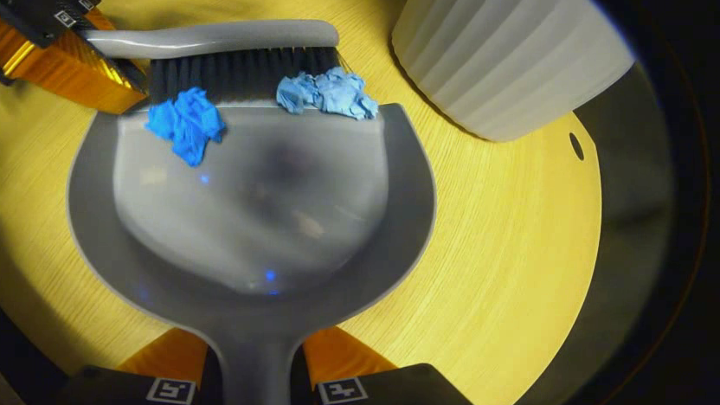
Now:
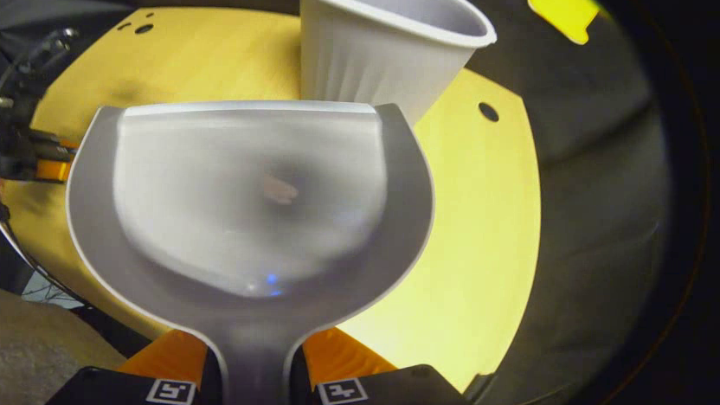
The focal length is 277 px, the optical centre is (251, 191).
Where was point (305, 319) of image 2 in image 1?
moved
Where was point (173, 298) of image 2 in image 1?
moved
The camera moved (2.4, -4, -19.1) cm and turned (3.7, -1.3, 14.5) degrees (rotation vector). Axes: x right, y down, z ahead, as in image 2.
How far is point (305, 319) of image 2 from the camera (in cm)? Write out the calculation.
In image 1: it moved, so can't triangulate
Depth by eye ≈ 12.2 cm
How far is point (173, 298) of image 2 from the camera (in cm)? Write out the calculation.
In image 1: it moved, so can't triangulate
Depth by eye ≈ 13.9 cm
